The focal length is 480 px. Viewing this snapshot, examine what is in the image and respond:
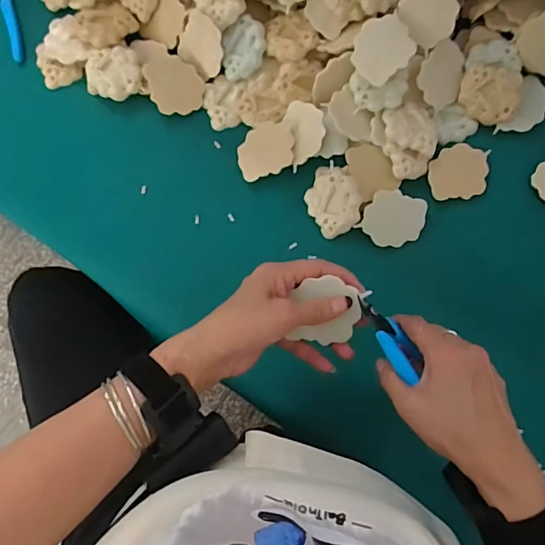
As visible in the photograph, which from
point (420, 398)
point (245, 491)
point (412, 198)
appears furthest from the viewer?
point (412, 198)

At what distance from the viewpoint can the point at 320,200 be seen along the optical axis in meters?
0.492

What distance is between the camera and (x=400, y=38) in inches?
18.17

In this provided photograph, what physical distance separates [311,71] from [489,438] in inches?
15.33

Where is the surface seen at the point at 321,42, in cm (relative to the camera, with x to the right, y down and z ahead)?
(5.1, -23.9, 49.5)

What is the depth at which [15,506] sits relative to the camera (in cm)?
27.6

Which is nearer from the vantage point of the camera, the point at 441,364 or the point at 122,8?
the point at 441,364

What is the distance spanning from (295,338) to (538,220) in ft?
0.964

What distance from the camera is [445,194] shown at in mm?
495

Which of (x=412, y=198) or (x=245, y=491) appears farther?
(x=412, y=198)

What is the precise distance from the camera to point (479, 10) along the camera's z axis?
487 millimetres

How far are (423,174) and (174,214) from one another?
268mm

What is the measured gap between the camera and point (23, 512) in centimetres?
27.7

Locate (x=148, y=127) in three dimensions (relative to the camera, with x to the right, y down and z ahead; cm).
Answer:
(-13.8, -16.1, 52.7)

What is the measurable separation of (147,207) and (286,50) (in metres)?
0.224

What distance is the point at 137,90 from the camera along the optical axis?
1.704ft

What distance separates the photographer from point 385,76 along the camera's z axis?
0.466m

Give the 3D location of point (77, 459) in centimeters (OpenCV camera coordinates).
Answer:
(-12.2, 11.8, 29.8)

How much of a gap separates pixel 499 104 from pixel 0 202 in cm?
55.4

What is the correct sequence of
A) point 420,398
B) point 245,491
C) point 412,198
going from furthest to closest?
point 412,198
point 420,398
point 245,491

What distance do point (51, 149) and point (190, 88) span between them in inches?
6.79

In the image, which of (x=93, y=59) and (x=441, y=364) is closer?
(x=441, y=364)

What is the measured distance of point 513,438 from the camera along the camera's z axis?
31.7 cm
